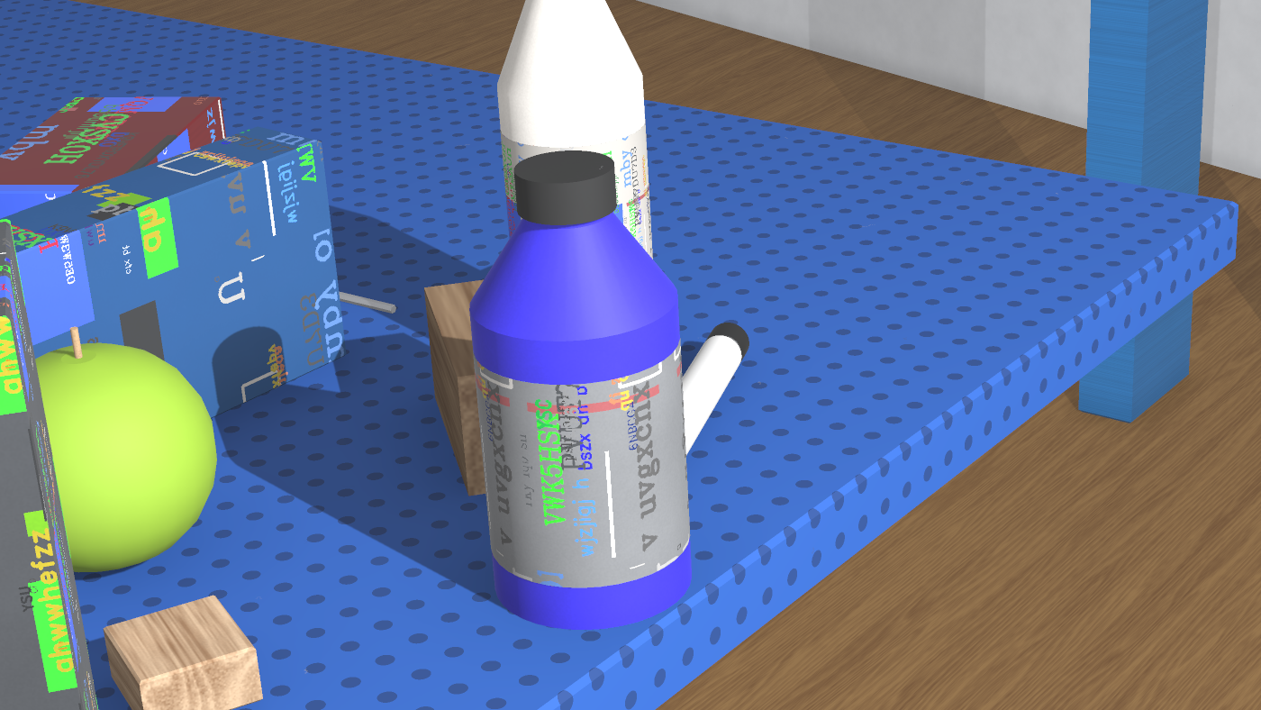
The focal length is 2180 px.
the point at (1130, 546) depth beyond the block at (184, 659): 175 centimetres
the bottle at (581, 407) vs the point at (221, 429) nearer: the bottle at (581, 407)
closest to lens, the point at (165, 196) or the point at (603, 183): the point at (603, 183)
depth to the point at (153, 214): 79 centimetres
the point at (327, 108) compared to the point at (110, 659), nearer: the point at (110, 659)
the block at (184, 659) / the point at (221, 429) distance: 20 centimetres
